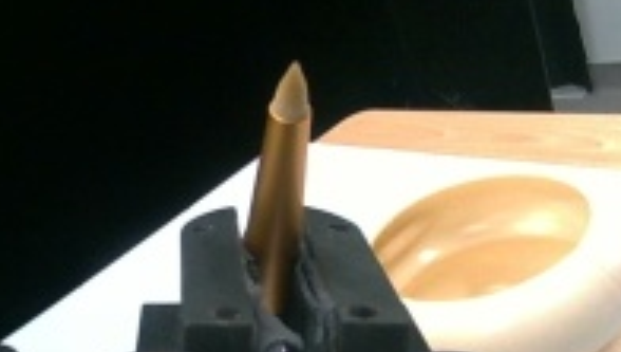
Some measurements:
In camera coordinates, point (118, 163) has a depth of 1239 mm.
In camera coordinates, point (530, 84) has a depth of 1468 mm.
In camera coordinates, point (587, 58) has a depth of 1851 mm.
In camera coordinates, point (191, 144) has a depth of 1331 mm.
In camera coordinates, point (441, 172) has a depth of 519 mm.
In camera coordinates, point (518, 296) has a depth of 218 mm.
